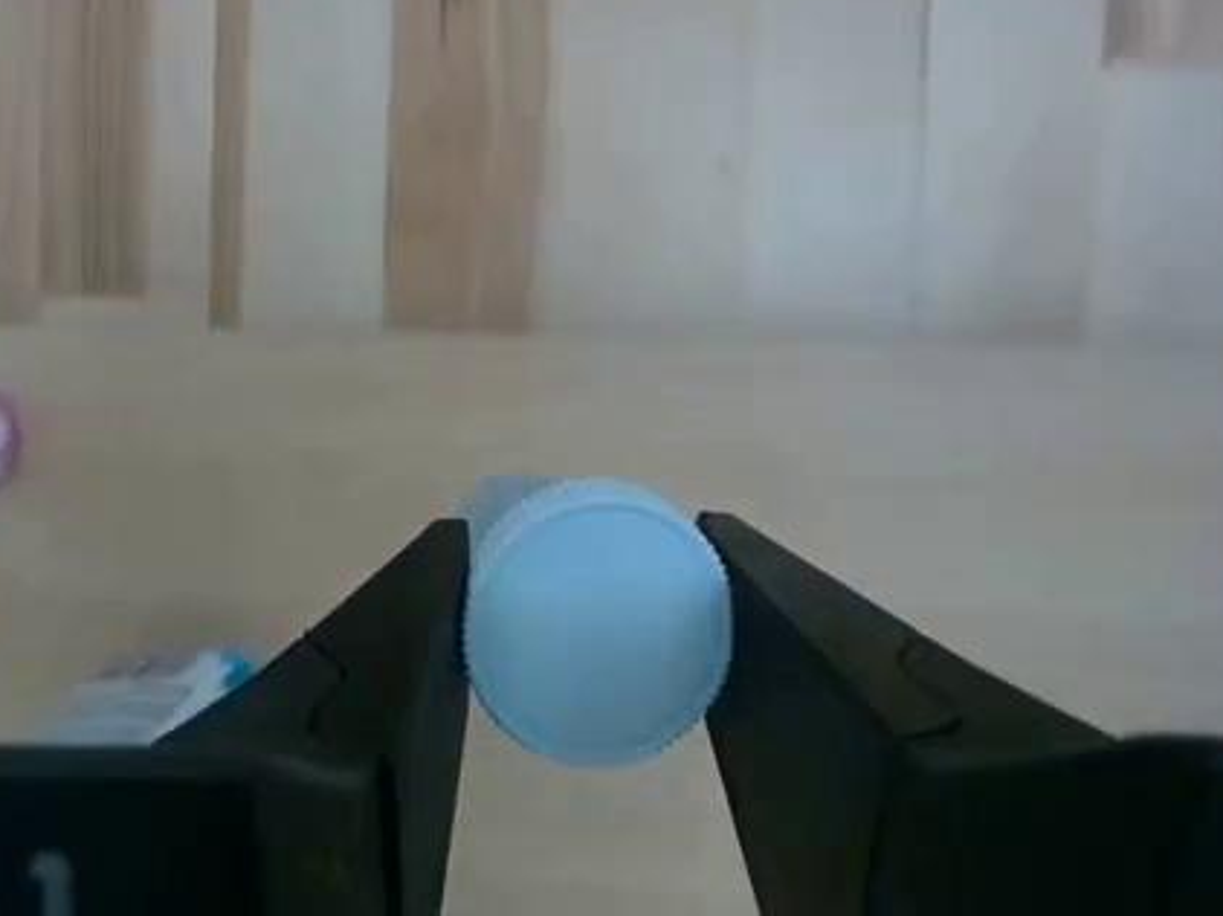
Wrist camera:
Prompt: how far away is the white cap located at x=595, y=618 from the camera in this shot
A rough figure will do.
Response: 9 cm

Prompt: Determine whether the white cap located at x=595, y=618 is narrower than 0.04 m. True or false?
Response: true

